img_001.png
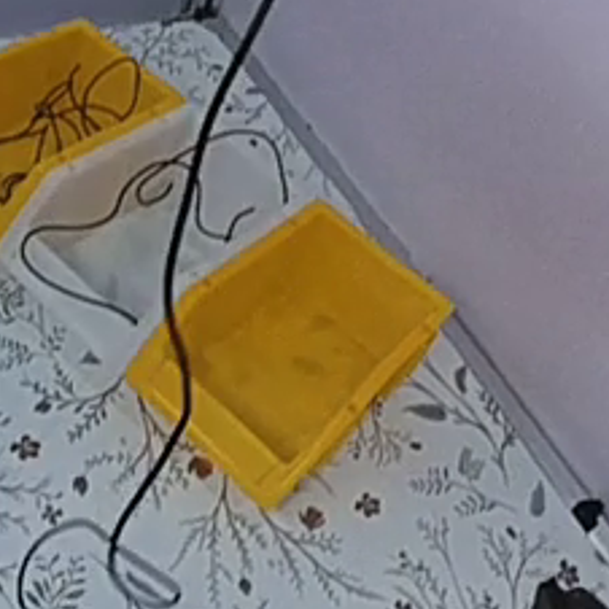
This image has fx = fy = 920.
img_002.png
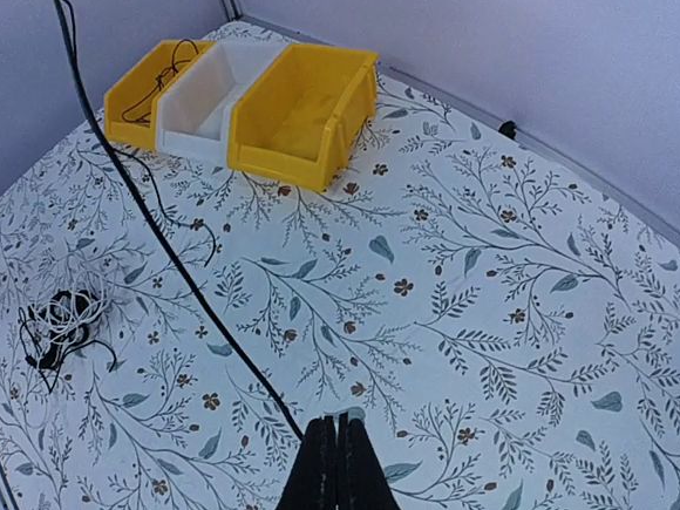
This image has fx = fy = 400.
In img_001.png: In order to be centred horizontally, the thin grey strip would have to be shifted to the left.
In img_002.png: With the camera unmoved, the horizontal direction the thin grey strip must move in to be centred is left.
